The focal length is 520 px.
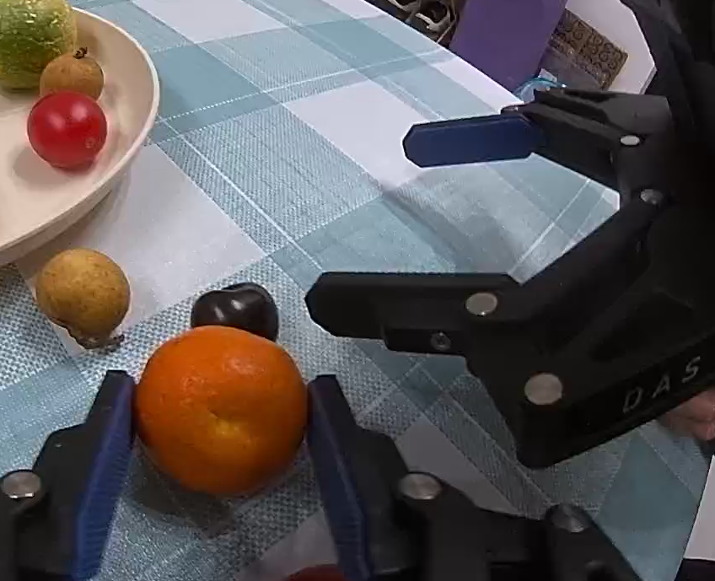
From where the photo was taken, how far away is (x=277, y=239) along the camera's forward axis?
213 mm

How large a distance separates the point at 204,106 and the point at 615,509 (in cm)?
28.0

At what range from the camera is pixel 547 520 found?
7.5 centimetres

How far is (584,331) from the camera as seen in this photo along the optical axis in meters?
0.10

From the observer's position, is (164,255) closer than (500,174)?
Yes

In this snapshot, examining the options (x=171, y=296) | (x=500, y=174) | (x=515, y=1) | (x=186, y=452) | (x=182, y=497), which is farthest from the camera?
(x=515, y=1)

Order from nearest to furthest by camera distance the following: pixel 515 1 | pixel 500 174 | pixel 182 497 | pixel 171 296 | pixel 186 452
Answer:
pixel 186 452 → pixel 182 497 → pixel 171 296 → pixel 500 174 → pixel 515 1

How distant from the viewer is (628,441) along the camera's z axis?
212 mm

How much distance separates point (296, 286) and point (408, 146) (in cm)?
8.3

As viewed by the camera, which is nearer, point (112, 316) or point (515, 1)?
point (112, 316)

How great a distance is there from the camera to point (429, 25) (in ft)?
5.56

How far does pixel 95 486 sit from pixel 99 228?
0.14 meters

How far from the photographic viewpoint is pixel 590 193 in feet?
1.13

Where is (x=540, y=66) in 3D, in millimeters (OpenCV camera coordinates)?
(683, -749, 1630)

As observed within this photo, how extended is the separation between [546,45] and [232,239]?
1.73m

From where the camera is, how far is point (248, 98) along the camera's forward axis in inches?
10.81

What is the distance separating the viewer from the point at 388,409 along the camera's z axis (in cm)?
18.1

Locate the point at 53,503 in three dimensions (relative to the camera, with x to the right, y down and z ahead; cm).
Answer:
(-4.5, 3.5, 6.6)

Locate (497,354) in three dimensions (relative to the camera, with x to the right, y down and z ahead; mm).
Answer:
(30, 13, 106)

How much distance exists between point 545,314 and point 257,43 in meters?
0.30

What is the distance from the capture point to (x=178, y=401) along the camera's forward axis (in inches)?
4.00

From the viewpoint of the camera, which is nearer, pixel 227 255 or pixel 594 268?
pixel 594 268

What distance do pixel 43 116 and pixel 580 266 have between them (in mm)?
197
